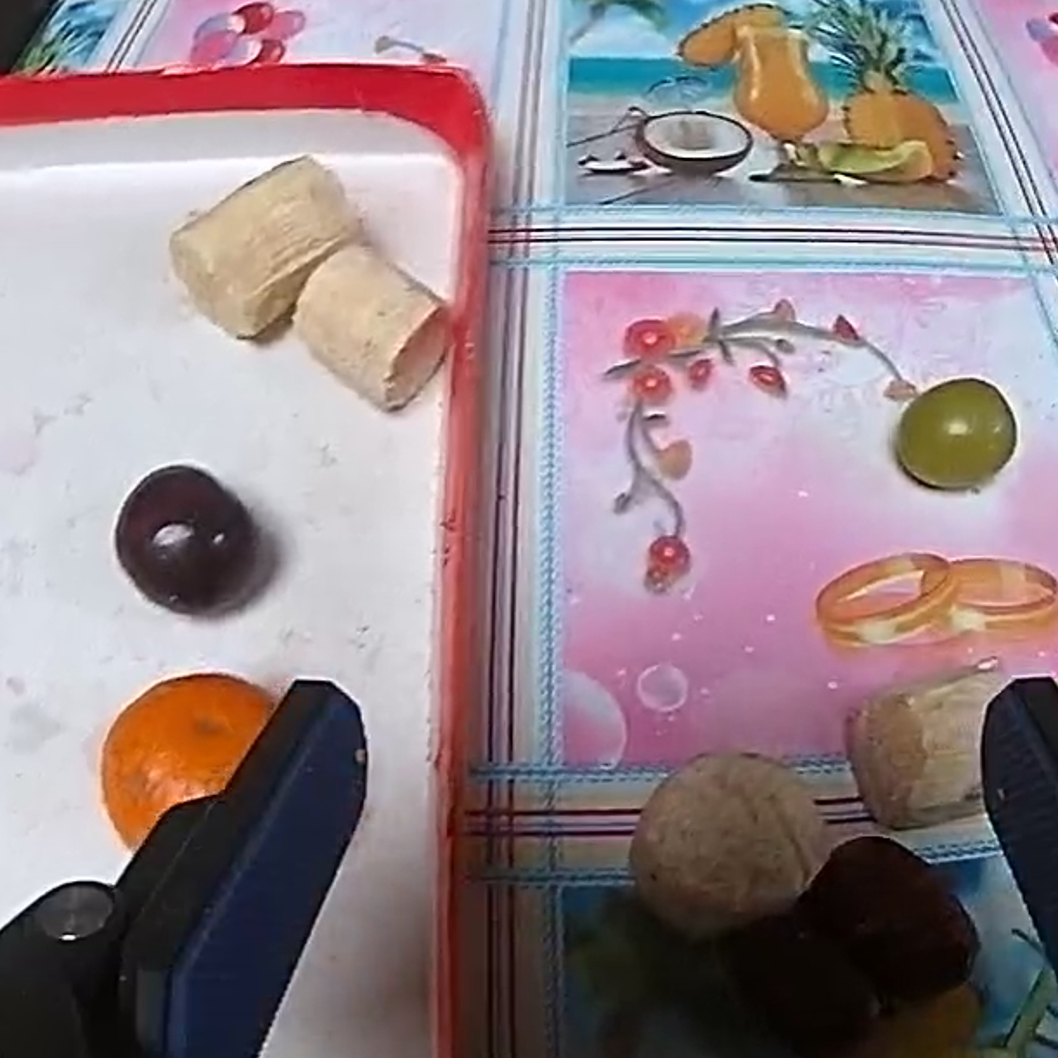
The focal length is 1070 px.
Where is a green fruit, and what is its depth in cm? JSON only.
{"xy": [960, 432], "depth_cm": 22.2}
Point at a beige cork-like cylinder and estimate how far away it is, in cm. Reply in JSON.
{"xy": [381, 331], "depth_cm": 21.6}
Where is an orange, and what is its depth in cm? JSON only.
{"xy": [170, 752], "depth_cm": 14.8}
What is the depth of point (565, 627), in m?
0.207
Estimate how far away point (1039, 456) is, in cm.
24.1
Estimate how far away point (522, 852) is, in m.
0.179
